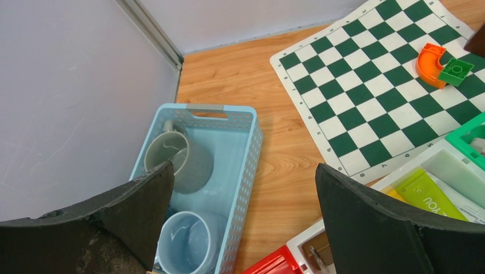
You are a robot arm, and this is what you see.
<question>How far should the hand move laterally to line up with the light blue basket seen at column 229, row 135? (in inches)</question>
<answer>1.3 inches left.</answer>
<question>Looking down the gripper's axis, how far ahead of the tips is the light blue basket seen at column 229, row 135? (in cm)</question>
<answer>24.0 centimeters.</answer>
